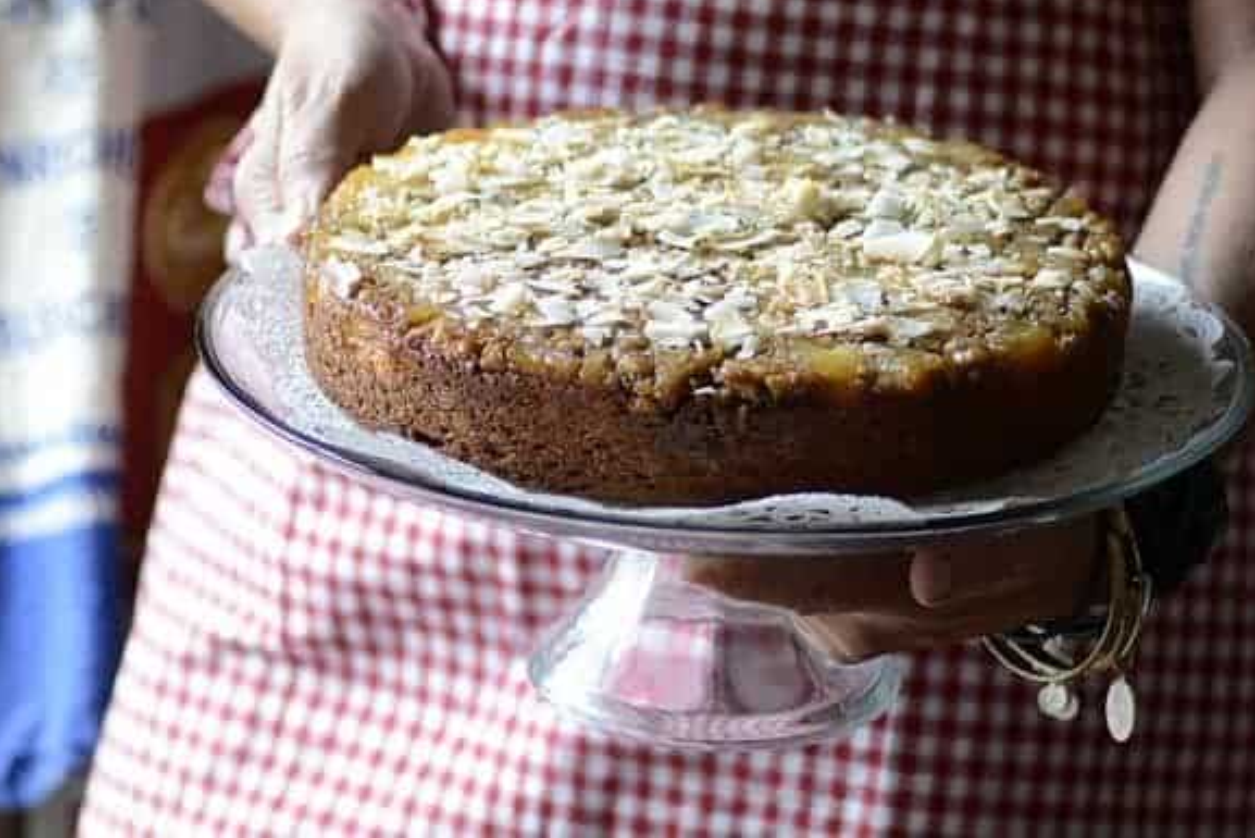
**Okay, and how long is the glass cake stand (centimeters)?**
30.3

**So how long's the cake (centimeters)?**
22.7

